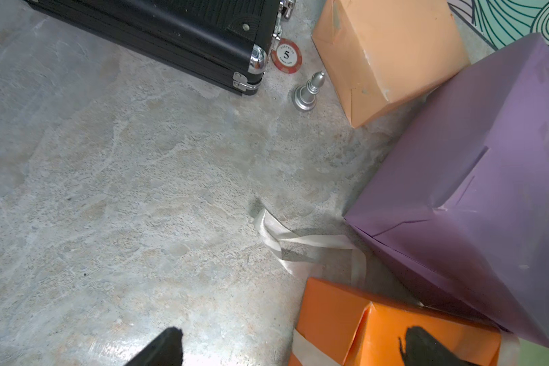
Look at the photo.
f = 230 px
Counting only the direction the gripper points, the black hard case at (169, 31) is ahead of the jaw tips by 16 centimetres.
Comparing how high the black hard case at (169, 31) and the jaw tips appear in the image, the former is higher.
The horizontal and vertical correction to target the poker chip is 1 centimetre left and 12 centimetres up.
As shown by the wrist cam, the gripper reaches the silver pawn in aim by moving up.
